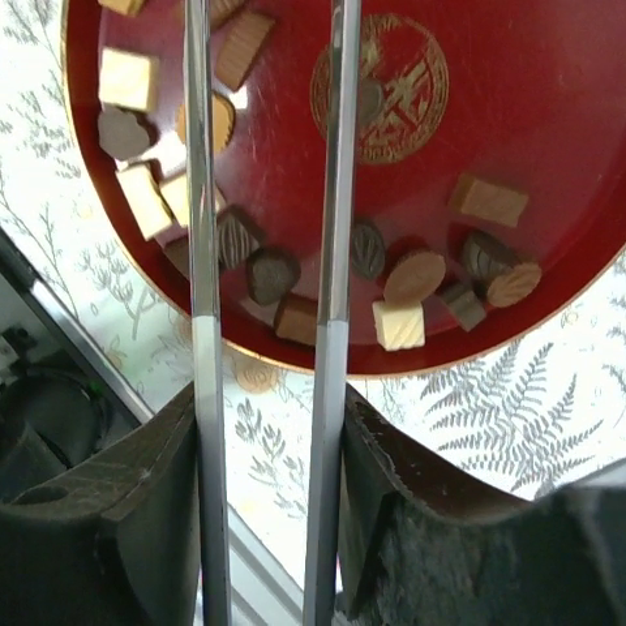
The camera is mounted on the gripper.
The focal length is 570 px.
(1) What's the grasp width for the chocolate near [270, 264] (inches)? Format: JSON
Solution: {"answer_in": 1.1}
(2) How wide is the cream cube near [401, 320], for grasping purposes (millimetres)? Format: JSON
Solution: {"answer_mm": 27}
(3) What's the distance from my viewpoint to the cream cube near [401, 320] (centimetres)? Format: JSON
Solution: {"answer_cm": 31.6}
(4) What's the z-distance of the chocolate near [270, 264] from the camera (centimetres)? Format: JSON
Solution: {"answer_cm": 30.2}
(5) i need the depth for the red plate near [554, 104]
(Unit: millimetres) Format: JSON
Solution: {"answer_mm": 289}
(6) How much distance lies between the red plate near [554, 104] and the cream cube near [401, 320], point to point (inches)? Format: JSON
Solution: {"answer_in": 5.4}
